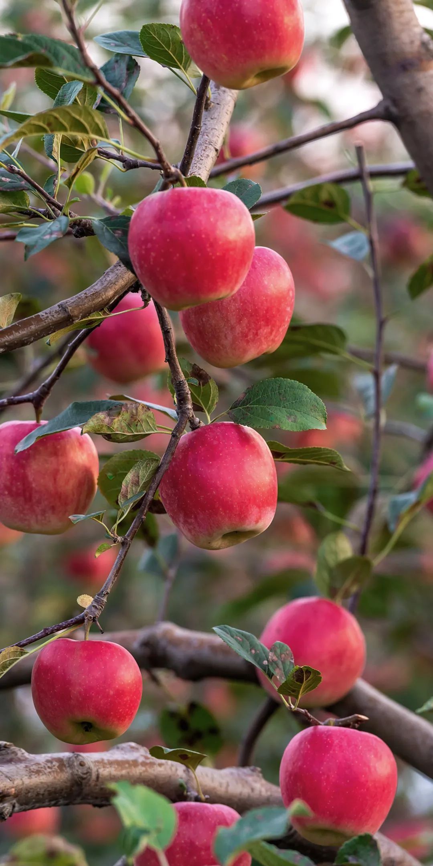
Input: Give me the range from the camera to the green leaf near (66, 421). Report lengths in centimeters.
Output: 83.2 centimeters.
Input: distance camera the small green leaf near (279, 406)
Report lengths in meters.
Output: 0.815 meters.
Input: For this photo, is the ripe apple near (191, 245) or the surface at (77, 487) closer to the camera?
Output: The ripe apple near (191, 245).
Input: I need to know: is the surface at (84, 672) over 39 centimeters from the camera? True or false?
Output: True.
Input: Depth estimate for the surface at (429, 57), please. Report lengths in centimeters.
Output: 101.3 centimeters.
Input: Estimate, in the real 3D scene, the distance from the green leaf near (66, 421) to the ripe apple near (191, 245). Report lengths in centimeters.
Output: 17.8 centimeters.
